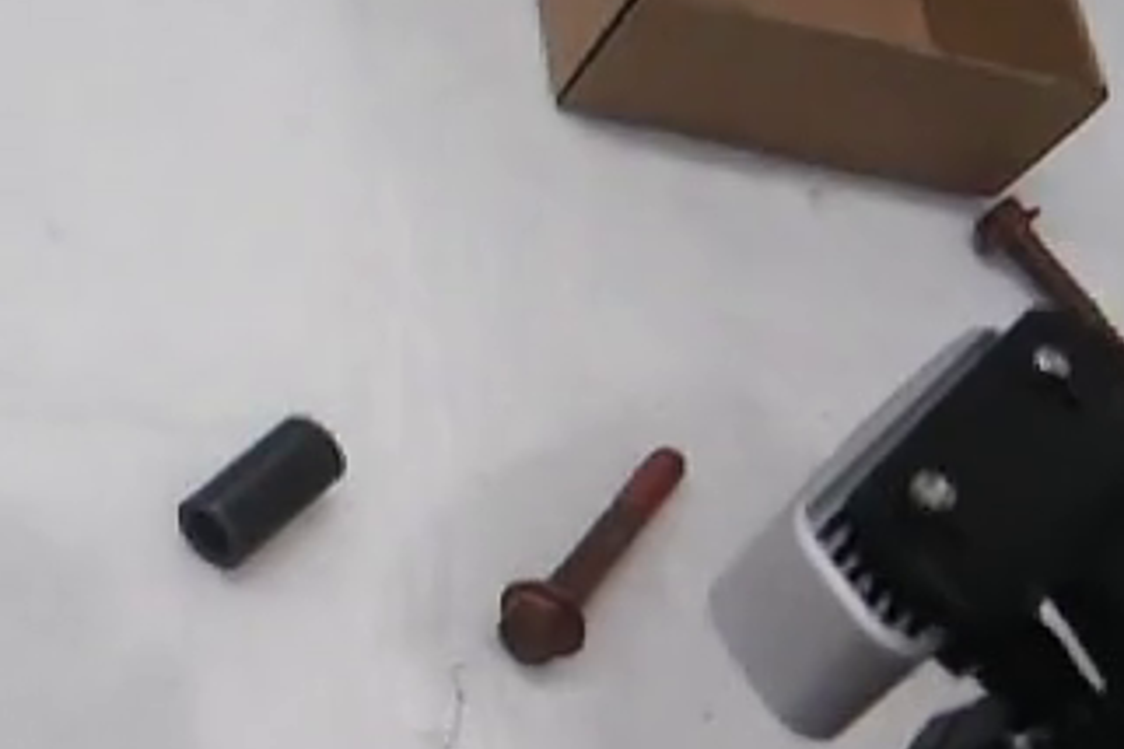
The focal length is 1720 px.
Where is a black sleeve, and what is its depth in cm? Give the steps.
Location: (267, 488)
Opposite edges: (195, 548), (332, 433)
Span in pixels = √((332 − 195)² + (548 − 433)²) = 179 px
True span ≈ 3.7 cm
Distance = focal length × true span / span in pixels = 1720 × 3.7 / 179 = 35.6 cm
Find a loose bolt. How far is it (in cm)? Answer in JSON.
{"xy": [597, 558], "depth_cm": 38.5}
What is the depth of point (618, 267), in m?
0.446
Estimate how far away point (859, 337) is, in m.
0.471
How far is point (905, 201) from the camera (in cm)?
50.9
